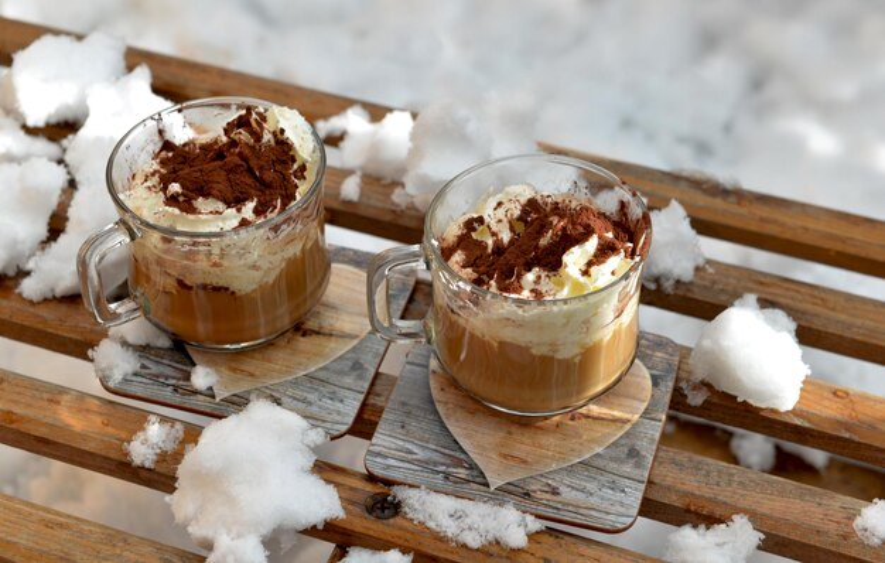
[INFO] larger camera distance the spot at (88, 483) or the glass mug seen at (518, 327): the spot at (88, 483)
[INFO] the wooden coaster seen at (537, 495) z-depth: 68 cm
[INFO] the layered coffee drink seen at (229, 228) depth (from camera): 69 cm
[INFO] the spot at (242, 341) depth estimate: 73 cm
[INFO] the spot at (160, 323) distance to camera: 73 cm
[INFO] viewer distance to the spot at (569, 403): 69 cm
[INFO] Euclidean distance the layered coffee drink seen at (229, 228) to the glass mug seen at (518, 327): 11 cm
